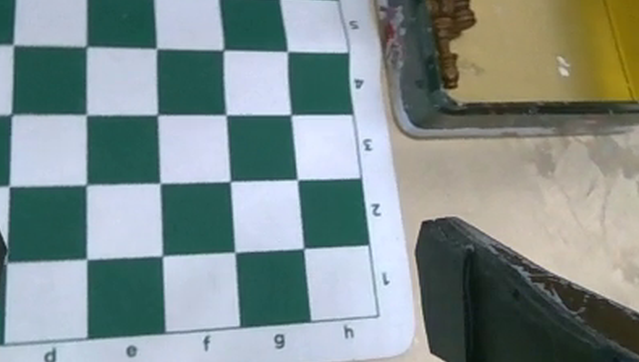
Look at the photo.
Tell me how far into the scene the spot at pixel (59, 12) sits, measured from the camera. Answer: 35.4 centimetres
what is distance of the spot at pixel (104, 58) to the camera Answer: 35.7 centimetres
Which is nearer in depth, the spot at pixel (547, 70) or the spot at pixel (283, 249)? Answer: The spot at pixel (283, 249)
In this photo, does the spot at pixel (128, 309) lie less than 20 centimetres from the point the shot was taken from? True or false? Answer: False
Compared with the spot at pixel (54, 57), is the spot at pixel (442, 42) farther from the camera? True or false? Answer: True
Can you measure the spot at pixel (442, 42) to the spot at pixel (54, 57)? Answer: 22.3 centimetres
